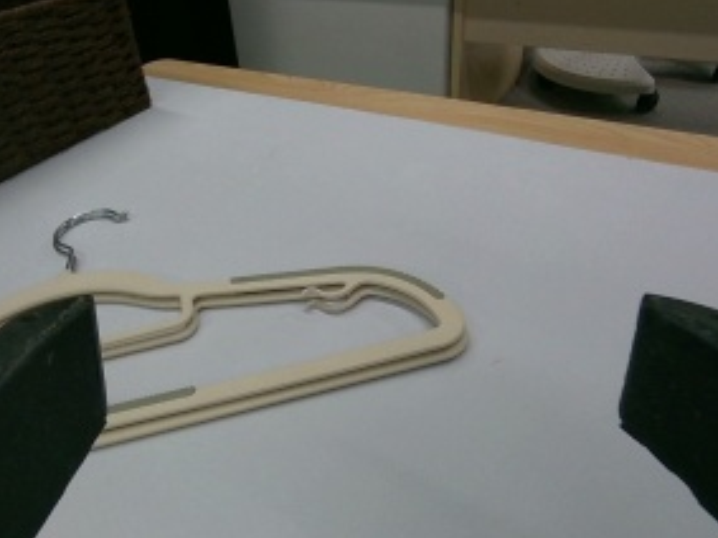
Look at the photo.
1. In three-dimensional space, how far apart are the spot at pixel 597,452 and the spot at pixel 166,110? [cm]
~48.5 cm
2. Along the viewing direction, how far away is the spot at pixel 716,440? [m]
~0.081 m
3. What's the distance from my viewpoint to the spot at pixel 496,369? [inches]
~10.3 in
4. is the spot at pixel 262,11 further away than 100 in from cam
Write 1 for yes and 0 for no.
0
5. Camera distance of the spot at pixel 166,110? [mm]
~539 mm
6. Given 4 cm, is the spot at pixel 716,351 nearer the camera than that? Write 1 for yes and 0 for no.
0
